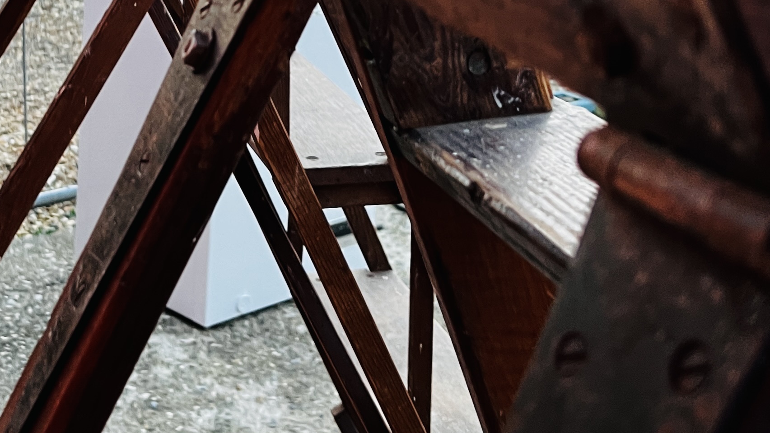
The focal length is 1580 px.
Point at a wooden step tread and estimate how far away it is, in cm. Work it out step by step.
Location: (516, 177)
Opposite edges: (411, 128), (588, 217)
Size in pixels = √((588 - 411)² + (217 - 128)²) = 198 px
True size ≈ 21.9 cm
Distance = focal length × true size / size in pixels = 1580 × 21.9 / 198 = 174.8 cm
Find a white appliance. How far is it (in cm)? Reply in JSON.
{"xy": [119, 124], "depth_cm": 373.9}
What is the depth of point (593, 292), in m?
1.377
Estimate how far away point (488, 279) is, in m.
1.874
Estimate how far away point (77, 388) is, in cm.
165.8
